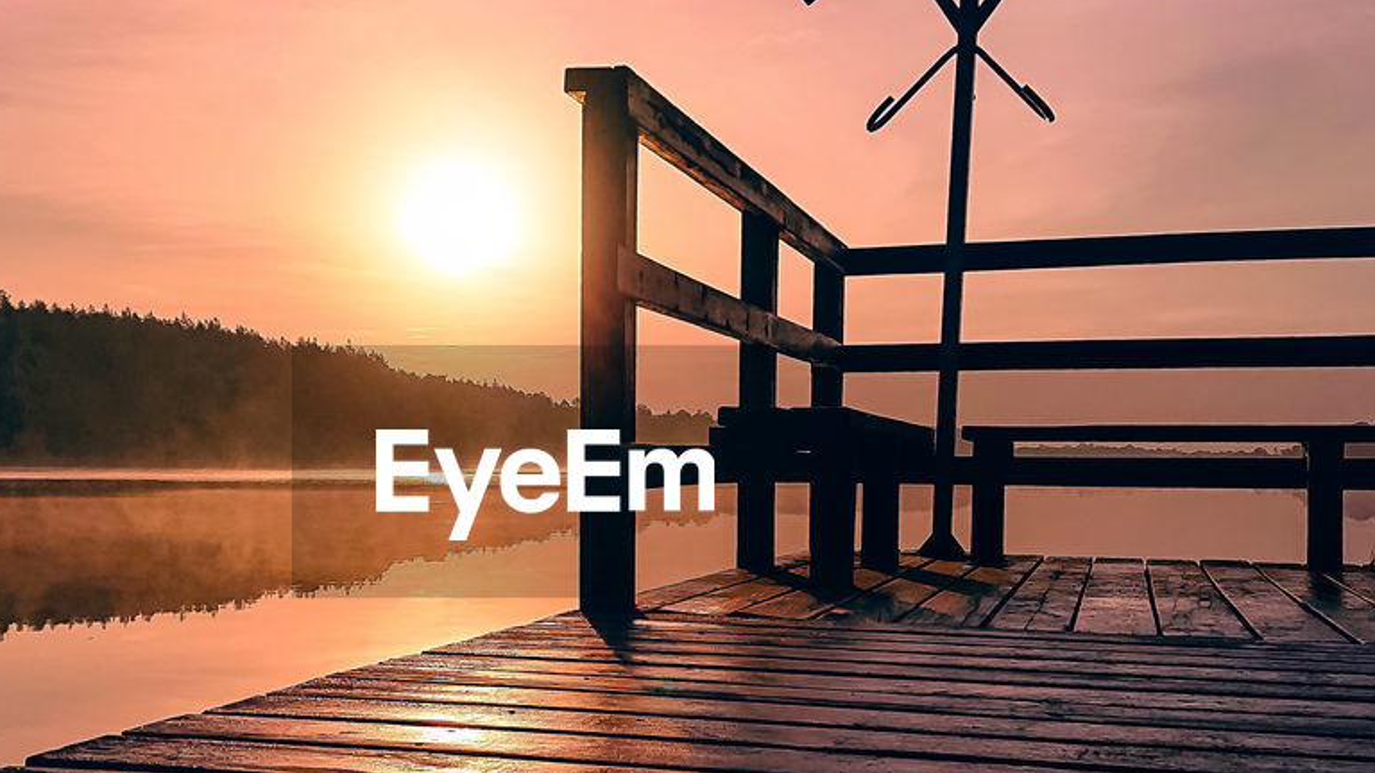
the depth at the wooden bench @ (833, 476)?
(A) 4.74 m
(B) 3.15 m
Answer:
(A) 4.74 m
